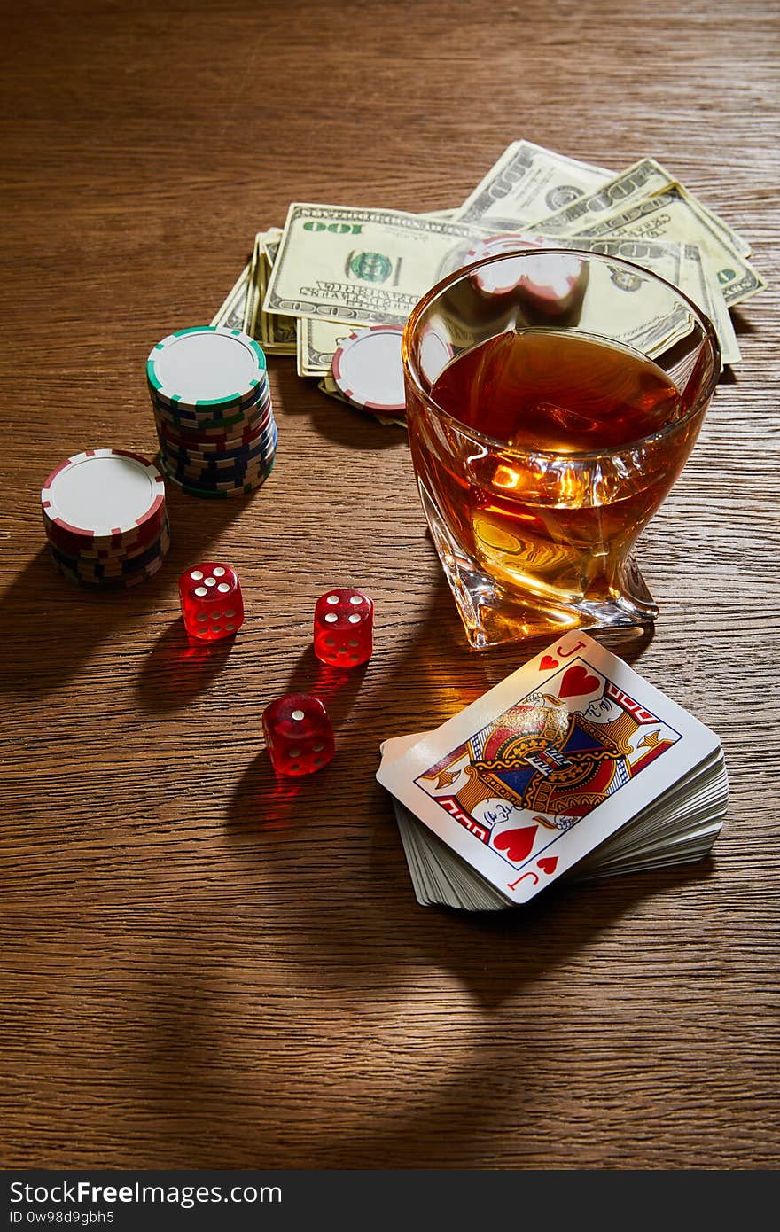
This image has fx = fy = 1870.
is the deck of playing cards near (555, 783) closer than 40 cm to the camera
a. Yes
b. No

b

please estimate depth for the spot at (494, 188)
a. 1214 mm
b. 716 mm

b

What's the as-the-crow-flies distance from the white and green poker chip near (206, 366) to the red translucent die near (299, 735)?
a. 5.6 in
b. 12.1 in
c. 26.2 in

a

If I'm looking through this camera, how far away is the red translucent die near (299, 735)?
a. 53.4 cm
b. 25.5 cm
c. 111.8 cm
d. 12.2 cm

a

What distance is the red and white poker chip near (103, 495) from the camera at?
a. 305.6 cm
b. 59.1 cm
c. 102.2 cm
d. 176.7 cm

b

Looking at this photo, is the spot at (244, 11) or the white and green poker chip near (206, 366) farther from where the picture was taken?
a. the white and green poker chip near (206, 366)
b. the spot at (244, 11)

b

